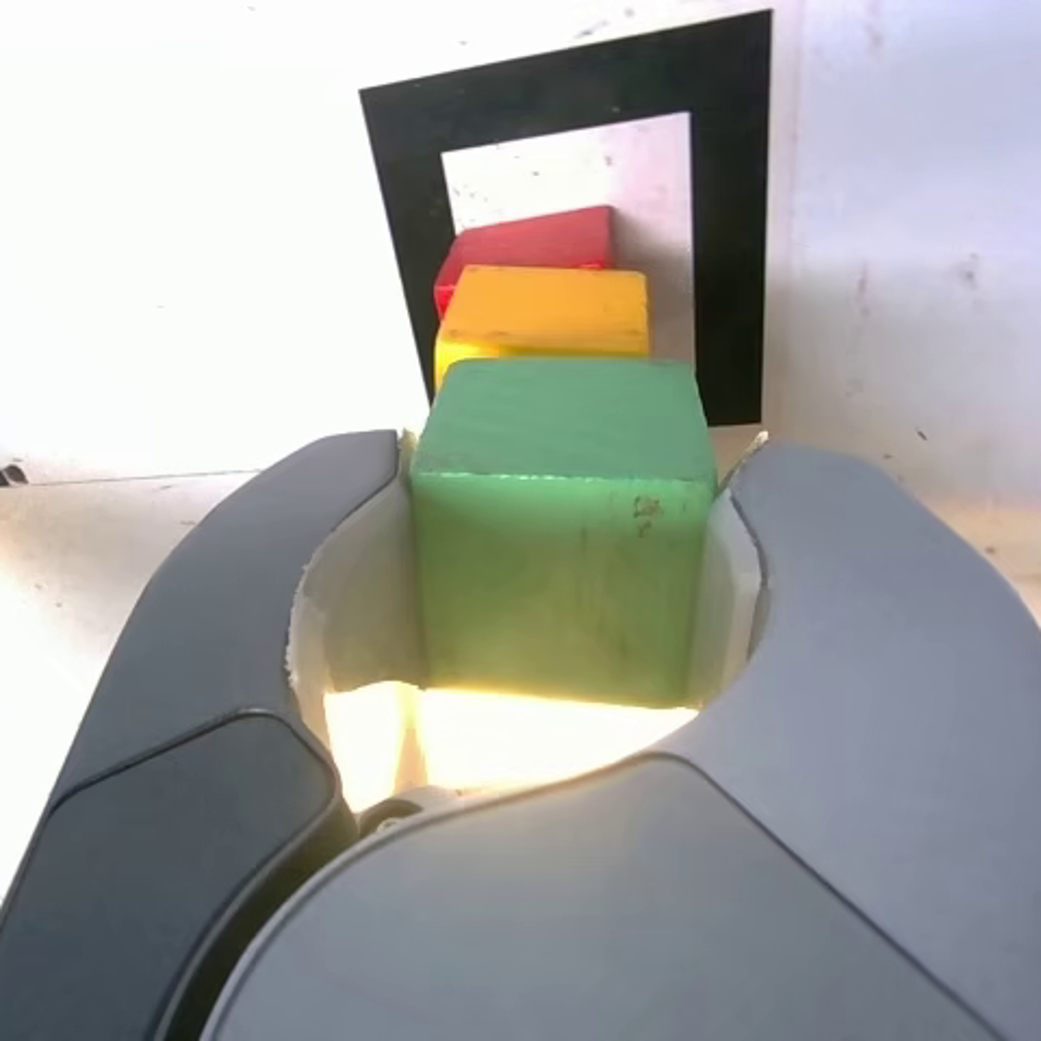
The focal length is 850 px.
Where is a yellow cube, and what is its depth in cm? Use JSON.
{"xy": [508, 313], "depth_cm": 17.0}
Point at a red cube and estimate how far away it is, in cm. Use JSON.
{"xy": [556, 239], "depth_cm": 20.7}
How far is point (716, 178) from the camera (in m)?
0.209
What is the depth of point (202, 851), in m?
0.065
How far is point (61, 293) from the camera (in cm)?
26.5
